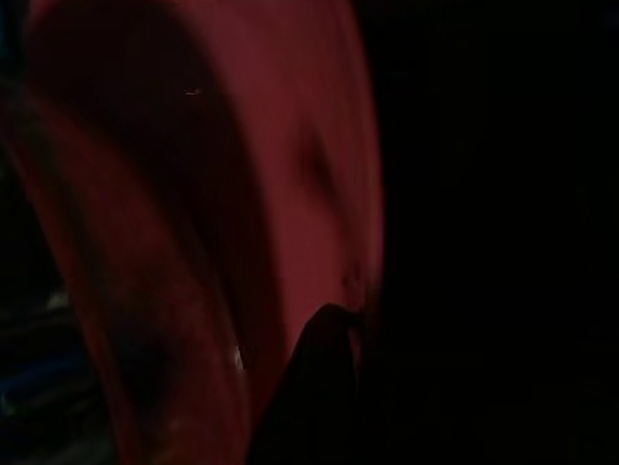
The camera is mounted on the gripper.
> depth from camera for the surface at (299, 219)
[cm] Leave out the unit.
13.4
> Verify: the surface at (336, 211) has smaller depth from the camera than the surface at (232, 428). (yes/no)
Yes.
> Depth estimate for the surface at (236, 37), please. [cm] Leave out the unit.
13.8
> Check the photo: how much farther is the surface at (253, 286) than the surface at (280, 50) (cm)? Leave out the unit.
2.9
> How much distance separates the camera from the surface at (268, 136) (cm)? Leave out the unit.
13.8
> distance the surface at (268, 136) and the surface at (280, 50)
[cm] Leave out the unit.
2.2
